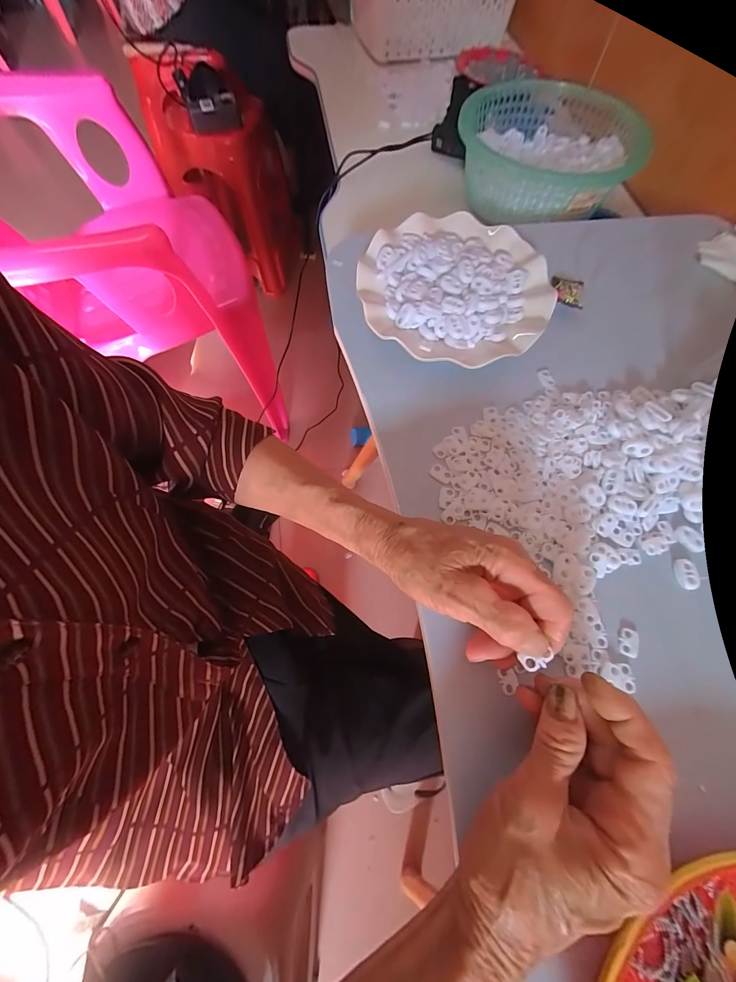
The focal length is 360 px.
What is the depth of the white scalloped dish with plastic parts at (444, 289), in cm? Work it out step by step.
Edge pixels: (356, 292), (558, 293)
True size: about 19.2 cm
Apparent size = sqrt((558 - 356)^2 + (293 - 292)^2) = 202 px
Depth = focal length * true size / apparent size = 360 * 19.2 / 202 = 34.2 cm
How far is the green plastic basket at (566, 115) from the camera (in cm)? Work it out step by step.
Edge pixels: (460, 139), (653, 139)
True size: about 24.7 cm
Apparent size = 653 - 460 = 193 px
Depth = focal length * true size / apparent size = 360 * 24.7 / 193 = 46.1 cm
